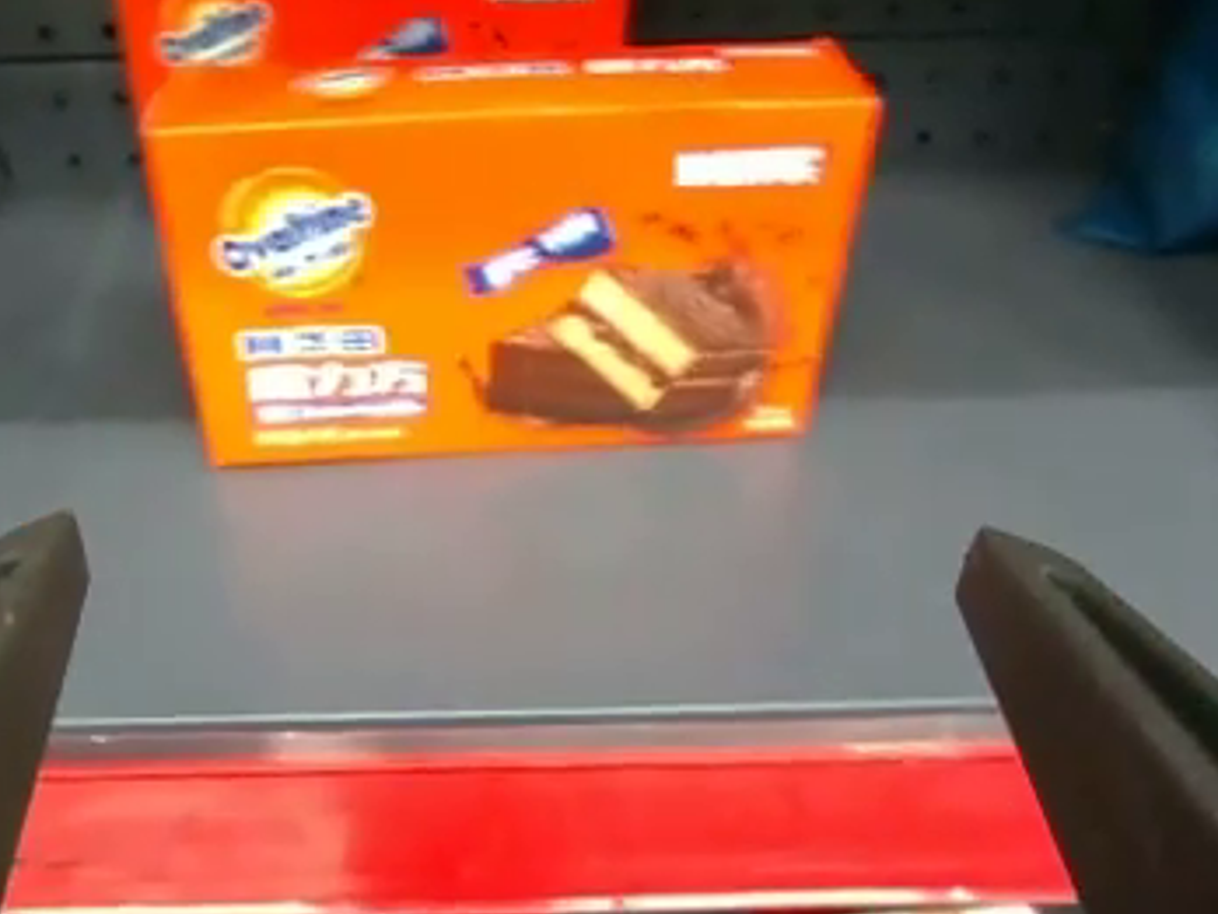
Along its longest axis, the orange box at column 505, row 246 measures 169mm.
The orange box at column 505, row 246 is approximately 99mm in width.
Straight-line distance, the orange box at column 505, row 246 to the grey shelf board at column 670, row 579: 92mm.
